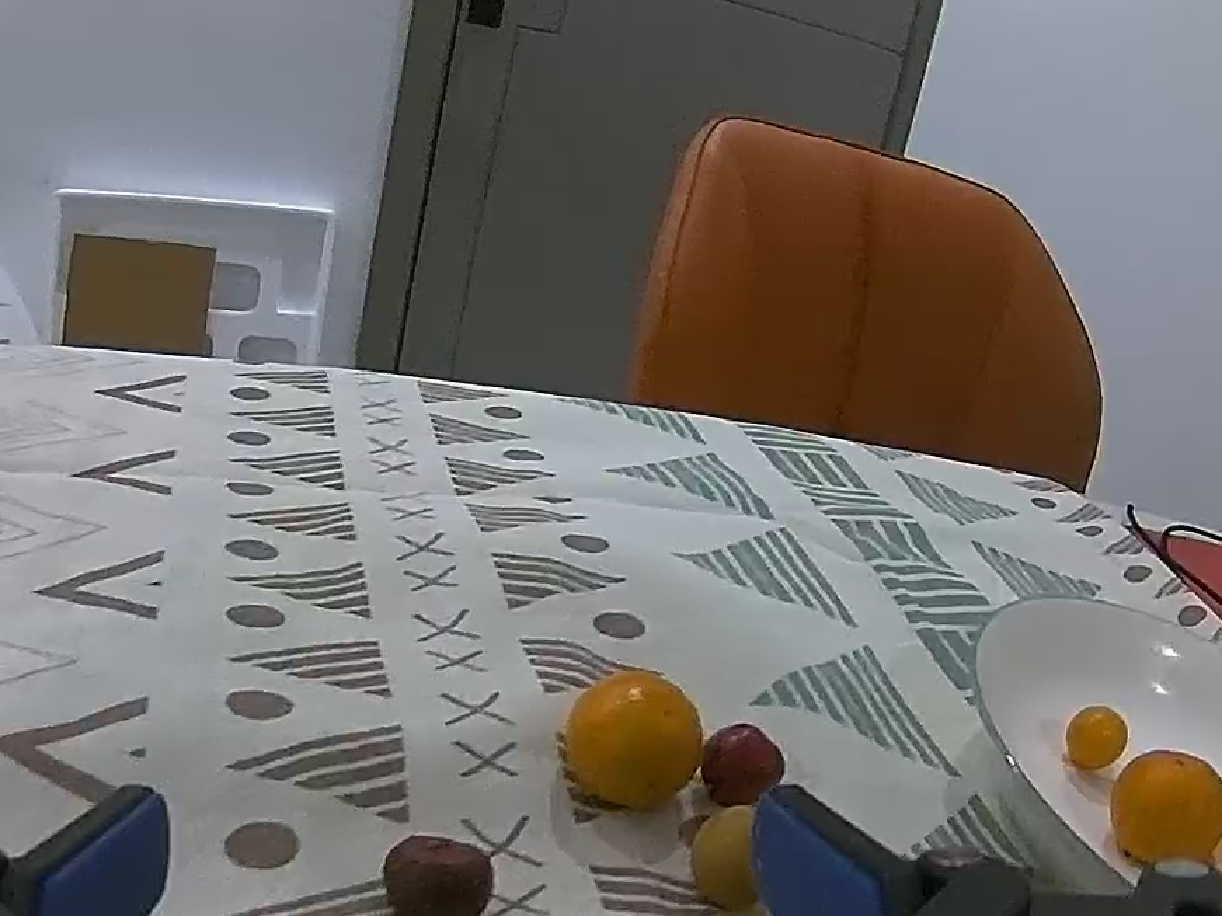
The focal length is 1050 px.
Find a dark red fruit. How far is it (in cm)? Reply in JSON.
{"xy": [437, 883], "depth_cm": 23.8}
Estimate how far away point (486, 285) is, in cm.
175.7
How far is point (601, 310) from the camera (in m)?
1.798
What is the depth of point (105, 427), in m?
0.445
